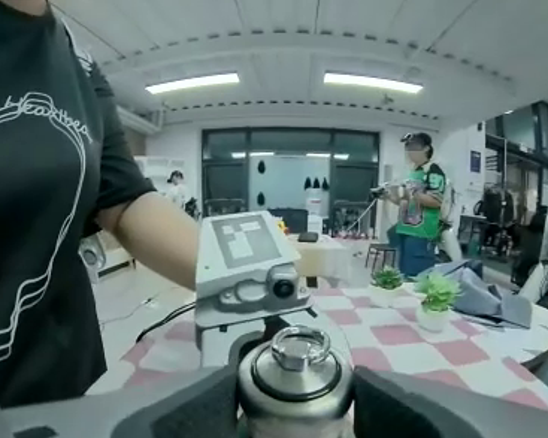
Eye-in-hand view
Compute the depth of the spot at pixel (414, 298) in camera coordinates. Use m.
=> About 0.452 metres.
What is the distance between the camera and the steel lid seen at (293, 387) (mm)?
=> About 69 millimetres.
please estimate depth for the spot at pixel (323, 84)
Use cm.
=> About 315.9 centimetres.
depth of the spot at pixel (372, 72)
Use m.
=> About 2.636 metres.
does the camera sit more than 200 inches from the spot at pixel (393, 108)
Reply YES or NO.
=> NO.
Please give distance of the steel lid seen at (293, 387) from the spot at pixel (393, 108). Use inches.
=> About 180.2 inches.
